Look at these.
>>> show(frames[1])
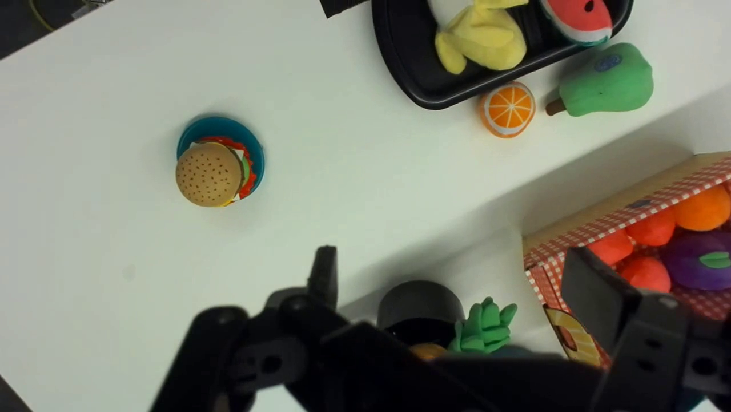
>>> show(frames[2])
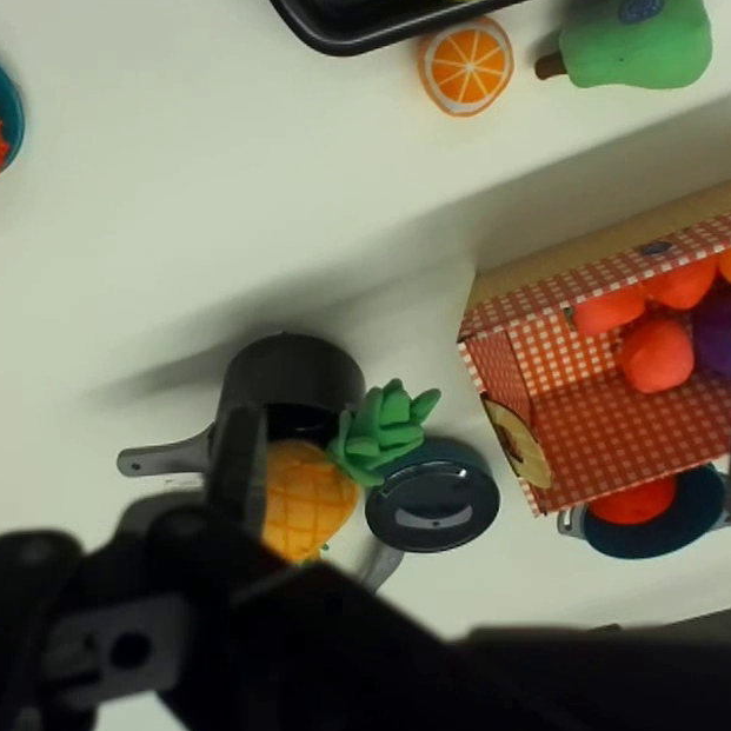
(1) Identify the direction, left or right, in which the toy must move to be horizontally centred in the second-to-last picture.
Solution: Left.
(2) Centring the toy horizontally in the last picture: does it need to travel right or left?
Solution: Left.
